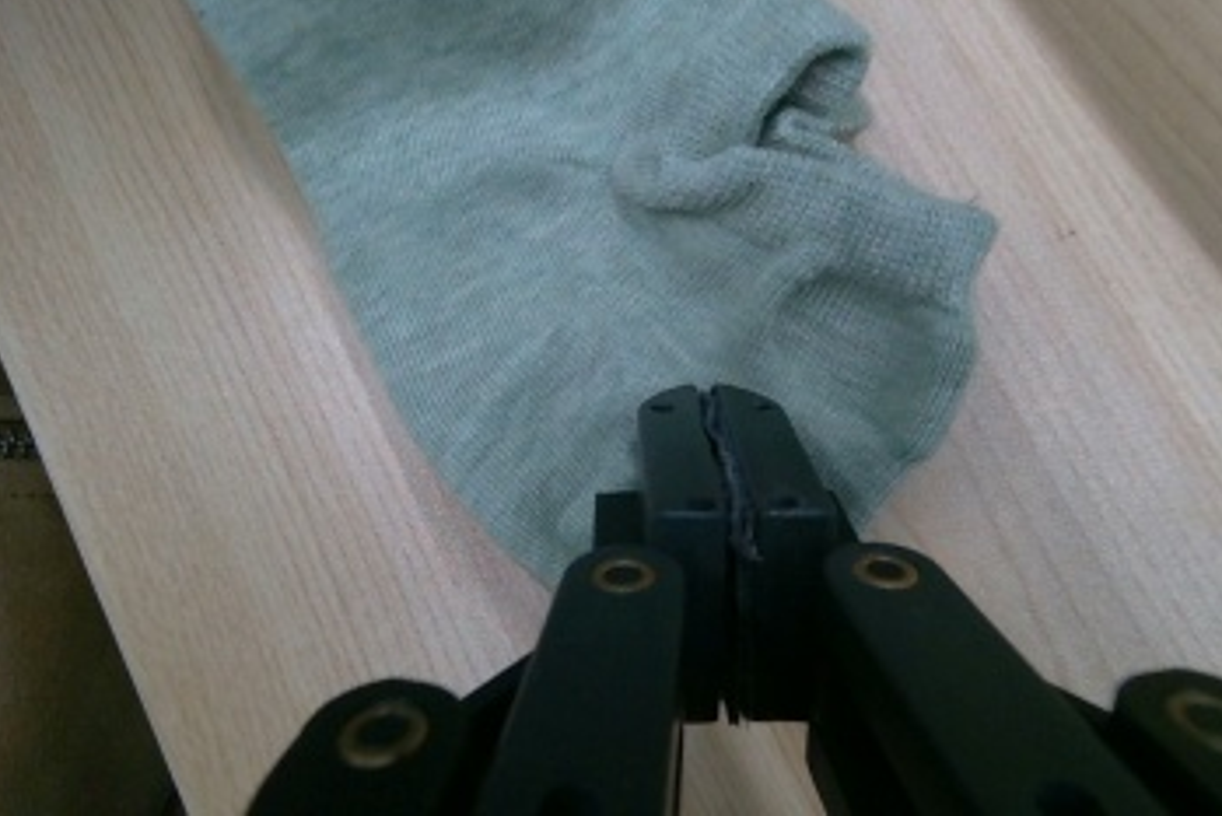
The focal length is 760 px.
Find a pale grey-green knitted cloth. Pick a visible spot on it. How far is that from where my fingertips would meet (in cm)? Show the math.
Where the fingertips would meet: at (699, 439), depth ≈ 11.2 cm
Pale grey-green knitted cloth: at (618, 232), depth ≈ 10.8 cm
Ahead = object depth - fingertip depth = 10.8 - 11.2 = -0.4 cm
Right of the fingertips ≈ -1.2 cm
Down from the fingertips ≈ -2.9 cm
Distance = √(ahead² + right² + down²) = √((-0.4)² + (-1.2)² + (-2.9)²) = 3.2 cm
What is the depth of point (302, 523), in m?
0.118
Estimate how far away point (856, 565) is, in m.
0.062
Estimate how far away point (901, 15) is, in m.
0.124
